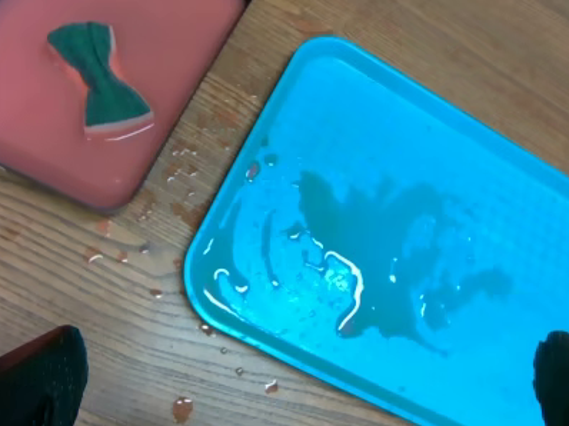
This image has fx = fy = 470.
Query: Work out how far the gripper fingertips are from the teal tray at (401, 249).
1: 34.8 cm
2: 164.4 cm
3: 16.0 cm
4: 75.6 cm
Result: 1: 34.8 cm
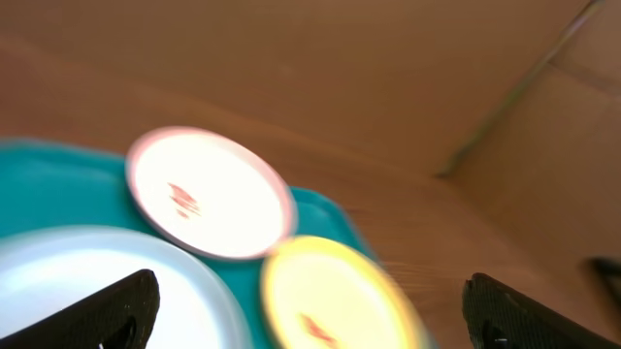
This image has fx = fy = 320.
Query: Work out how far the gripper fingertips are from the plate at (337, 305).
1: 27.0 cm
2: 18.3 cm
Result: 1: 27.0 cm
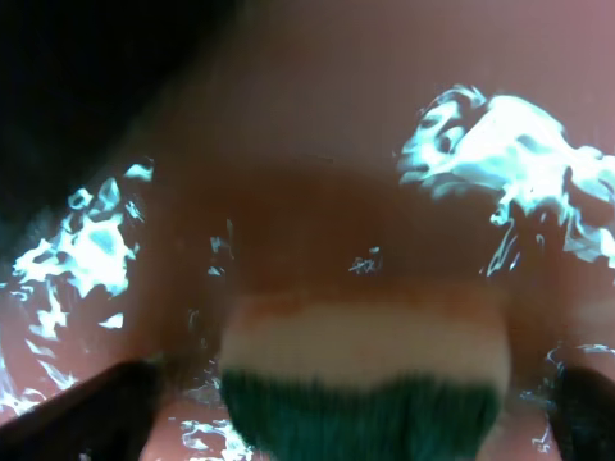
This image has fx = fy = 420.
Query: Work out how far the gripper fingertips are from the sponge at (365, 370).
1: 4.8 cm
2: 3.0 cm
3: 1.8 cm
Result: 2: 3.0 cm
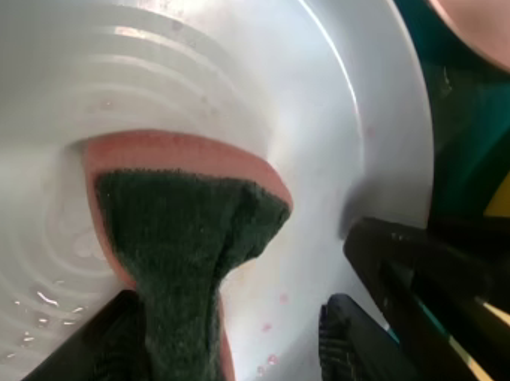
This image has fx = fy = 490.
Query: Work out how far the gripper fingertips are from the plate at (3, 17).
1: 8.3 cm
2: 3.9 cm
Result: 1: 8.3 cm
